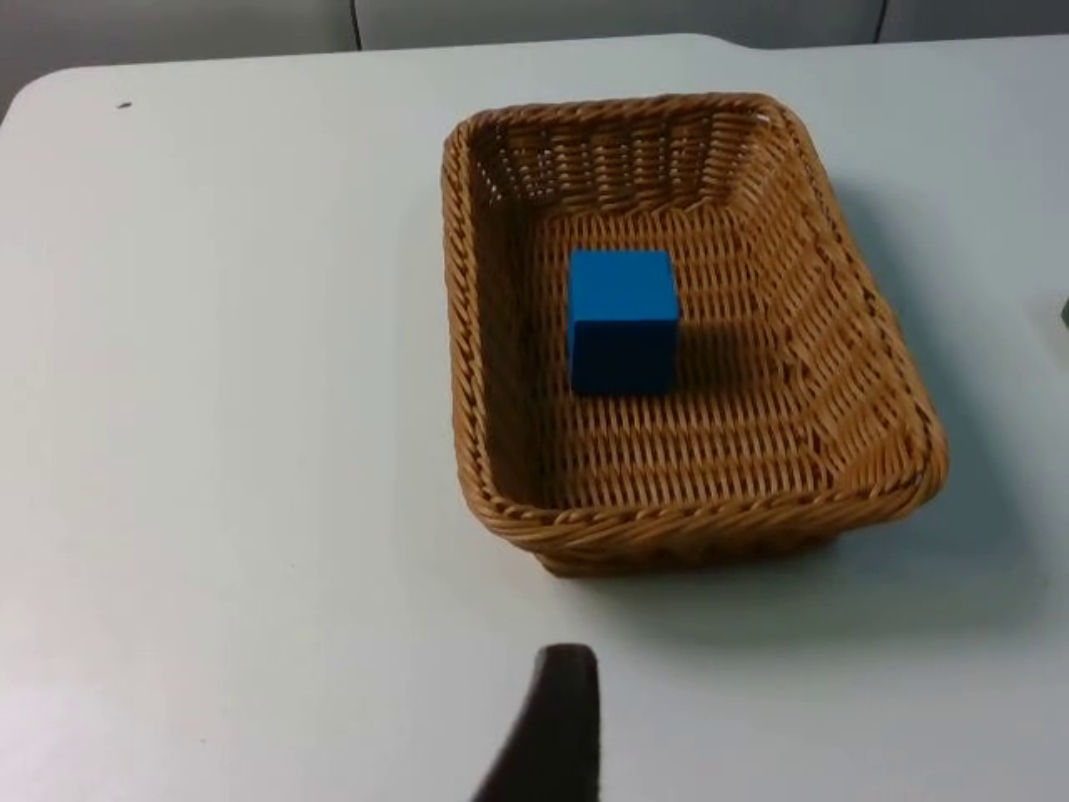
**Question:** Perspective aside, which is smaller, the blue cube at column 622, row 319 or the basket at column 702, row 532?
**Answer:** The blue cube

**Question:** which way does the blue cube at column 622, row 319 move in the image to get to the basket at column 702, row 532, up or down?
**Answer:** Down

**Question:** Which way should someone move the basket at column 702, row 532 so it appears centred left-to-right in the photo, with the camera unchanged?
**Answer:** Left

